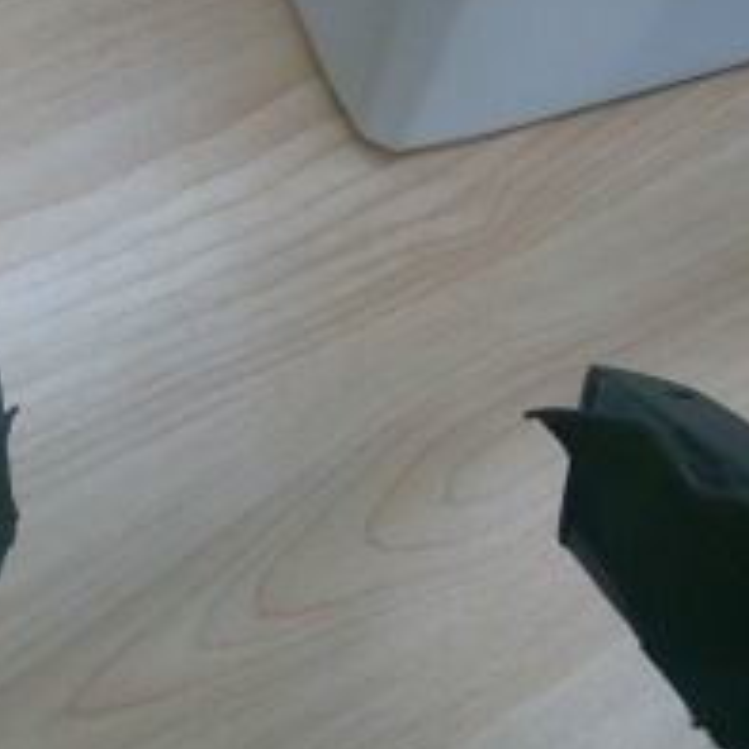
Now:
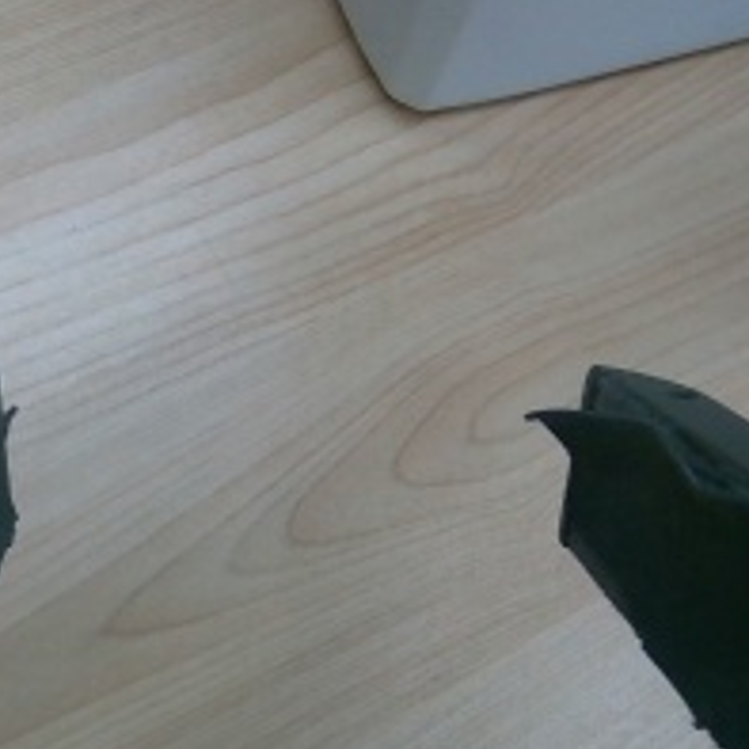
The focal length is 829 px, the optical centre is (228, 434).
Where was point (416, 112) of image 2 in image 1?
[389, 151]
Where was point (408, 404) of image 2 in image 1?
[382, 464]
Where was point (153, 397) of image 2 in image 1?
[117, 461]
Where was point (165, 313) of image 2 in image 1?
[128, 372]
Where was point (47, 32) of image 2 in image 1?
[6, 74]
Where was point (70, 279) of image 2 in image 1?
[30, 337]
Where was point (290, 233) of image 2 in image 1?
[259, 284]
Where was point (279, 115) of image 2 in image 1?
[247, 158]
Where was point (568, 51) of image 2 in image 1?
[547, 87]
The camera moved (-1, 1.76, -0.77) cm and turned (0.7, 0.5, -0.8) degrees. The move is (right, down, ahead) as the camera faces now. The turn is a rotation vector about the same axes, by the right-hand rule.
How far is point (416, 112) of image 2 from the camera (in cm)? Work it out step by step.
In image 1: (389, 151)
Lens distortion: small
Corrected for the turn = (389, 151) rotated by (-0.7, -0.5, 0.8) degrees = (385, 165)
Disparity in y = 165 − 112 = 53 px
Pixels from centre = 165 − 434 = -269 px
Depth = (focal length × move down − pixels from centre × move ahead) / disparity = (829 × 1.76 − (-269) × (-0.77)) / 53 = (1459.04 − 207.13) / 53 = 1251.91 / 53 = 23.6 cm
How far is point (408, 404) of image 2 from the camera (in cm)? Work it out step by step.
In image 1: (382, 464)
Lens distortion: small
Corrected for the turn = (382, 464) rotated by (-0.7, -0.5, 0.8) degrees = (374, 476)
Disparity in y = 476 − 404 = 72 px
Pixels from centre = 476 − 434 = 42 px
Depth = (focal length × move down − pixels from centre × move ahead) / disparity = (829 × 1.76 − 42 × (-0.77)) / 72 = (1459.04 − (-32.34)) / 72 = 1491.38 / 72 = 20.7 cm
